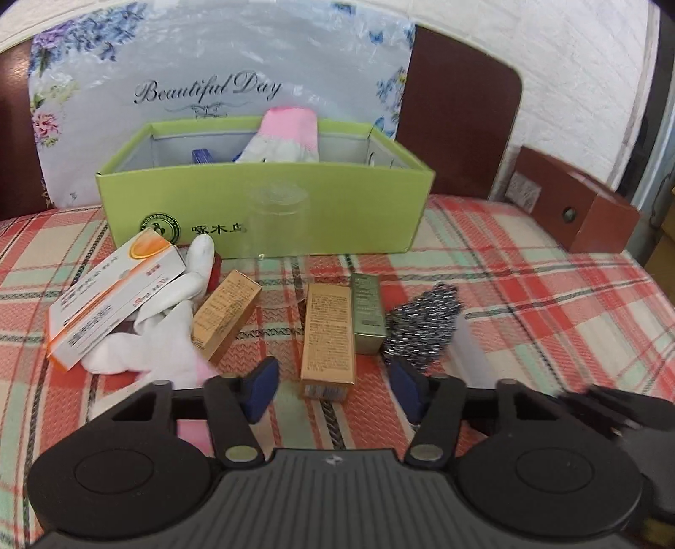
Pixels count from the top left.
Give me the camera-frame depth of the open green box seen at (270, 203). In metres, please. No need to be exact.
0.19 metres.

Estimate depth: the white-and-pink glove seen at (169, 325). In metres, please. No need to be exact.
It's roughly 0.16 metres from the lens.

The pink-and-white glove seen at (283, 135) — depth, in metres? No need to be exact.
Roughly 0.30 metres.

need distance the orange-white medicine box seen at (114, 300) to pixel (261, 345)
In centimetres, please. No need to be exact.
Somewhere around 10 centimetres.

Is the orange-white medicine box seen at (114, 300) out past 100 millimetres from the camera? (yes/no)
Yes.

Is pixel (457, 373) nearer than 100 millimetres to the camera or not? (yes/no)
No.

